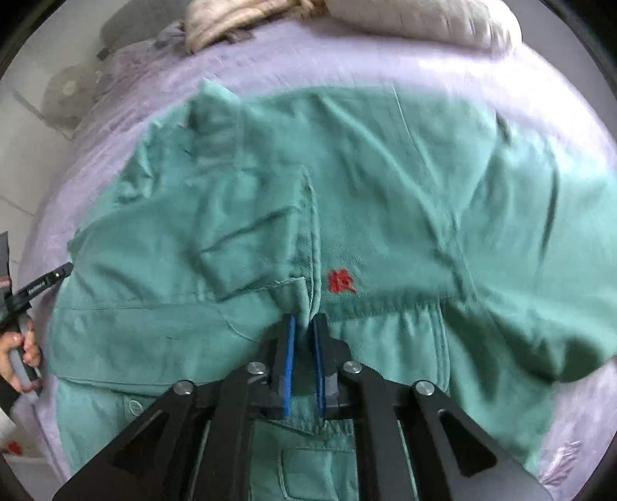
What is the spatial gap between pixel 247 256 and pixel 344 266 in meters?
0.055

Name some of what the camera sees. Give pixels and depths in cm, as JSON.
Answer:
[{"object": "green shirt", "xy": [347, 200], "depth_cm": 13.2}]

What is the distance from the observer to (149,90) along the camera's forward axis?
358mm

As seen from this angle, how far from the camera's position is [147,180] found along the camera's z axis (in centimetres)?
19.6

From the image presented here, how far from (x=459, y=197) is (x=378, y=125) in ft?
0.240

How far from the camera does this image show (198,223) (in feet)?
0.499

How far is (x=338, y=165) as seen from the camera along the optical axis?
0.139 m

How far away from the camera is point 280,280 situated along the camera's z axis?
0.124 metres

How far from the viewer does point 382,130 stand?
0.138m

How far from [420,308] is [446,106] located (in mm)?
157

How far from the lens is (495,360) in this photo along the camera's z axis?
8.3cm

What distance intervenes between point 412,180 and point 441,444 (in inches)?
5.20

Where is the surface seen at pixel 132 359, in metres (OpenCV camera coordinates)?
(-0.125, 0.070, 0.130)

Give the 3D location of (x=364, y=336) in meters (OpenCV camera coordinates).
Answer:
(0.029, 0.035, 0.107)

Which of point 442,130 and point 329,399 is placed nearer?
point 329,399

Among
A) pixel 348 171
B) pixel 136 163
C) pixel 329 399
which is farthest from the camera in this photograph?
pixel 136 163

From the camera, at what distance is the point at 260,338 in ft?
0.386

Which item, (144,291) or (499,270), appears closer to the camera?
(499,270)
